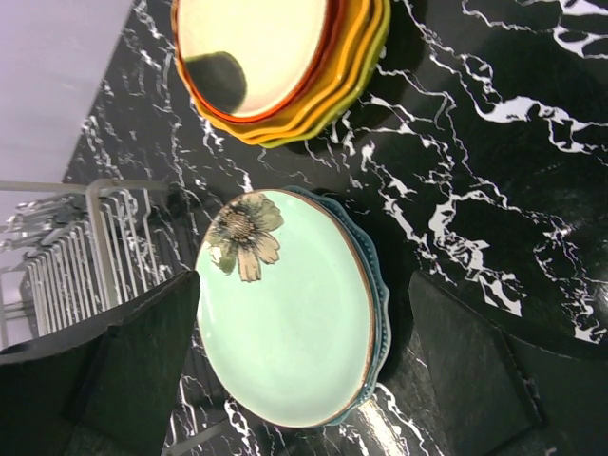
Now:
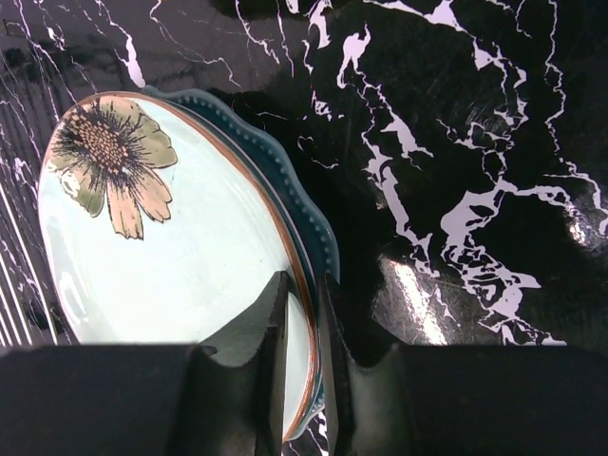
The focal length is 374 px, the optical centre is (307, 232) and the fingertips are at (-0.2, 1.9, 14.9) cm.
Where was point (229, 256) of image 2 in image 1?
[314, 271]
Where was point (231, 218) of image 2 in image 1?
[314, 245]
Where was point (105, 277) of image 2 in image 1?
[232, 316]
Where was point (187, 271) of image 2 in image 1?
[288, 291]
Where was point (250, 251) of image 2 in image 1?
[327, 261]
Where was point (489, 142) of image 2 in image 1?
[441, 178]
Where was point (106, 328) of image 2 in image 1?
[230, 354]
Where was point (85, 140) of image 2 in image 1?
[229, 224]
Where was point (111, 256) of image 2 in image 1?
[238, 299]
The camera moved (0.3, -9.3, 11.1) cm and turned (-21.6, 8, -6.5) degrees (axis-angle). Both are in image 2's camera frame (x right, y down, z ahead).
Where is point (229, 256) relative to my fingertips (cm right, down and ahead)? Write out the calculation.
Same point in image 1: (314, 271)
Lens distortion: small
With the camera's turn undone = (314, 271) rotated by (21.6, -8, 6.5) degrees = (264, 125)
Disparity in y = 125 − 256 = -131 px
Pixels from centre = 125 − 232 = -107 px
Depth = (focal length × move down − pixels from centre × move ahead) / disparity = (374 × (-9.3) − (-107) × 11.1) / (-131) = (-3478.2 − (-1187.7)) / (-131) = -2290.5 / (-131) = 17.5 cm
Right of the camera = (x − centre x) × depth / focal length = (229 − 307) × 17.5 / 374 = -3.6 cm
Down from the camera = (y − centre y) × depth / focal length = (256 − 232) × 17.5 / 374 = 1.1 cm
From the fingertips = (right, down, depth) − fingertips = (-3.6, 1.1, 17.5) − (-0.2, 1.9, 14.9) = (-3.4, -0.8, 2.6) cm
If I closed now, would that point be between the fingertips? no
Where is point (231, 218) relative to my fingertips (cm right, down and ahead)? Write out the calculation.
Same point in image 1: (314, 245)
Lens distortion: small
With the camera's turn undone = (314, 245) rotated by (21.6, -8, 6.5) degrees = (267, 96)
Disparity in y = 96 − 218 = -122 px
Pixels from centre = 96 − 232 = -136 px
Depth = (focal length × move down − pixels from centre × move ahead) / disparity = (374 × (-9.3) − (-136) × 11.1) / (-122) = (-3478.2 − (-1509.6)) / (-122) = -1968.6 / (-122) = 16.1 cm
Right of the camera = (x − centre x) × depth / focal length = (231 − 307) × 16.1 / 374 = -3.3 cm
Down from the camera = (y − centre y) × depth / focal length = (218 − 232) × 16.1 / 374 = -0.6 cm
From the fingertips = (right, down, depth) − fingertips = (-3.3, -0.6, 16.1) − (-0.2, 1.9, 14.9) = (-3.1, -2.5, 1.2) cm
If I closed now, would that point be between the fingertips? no
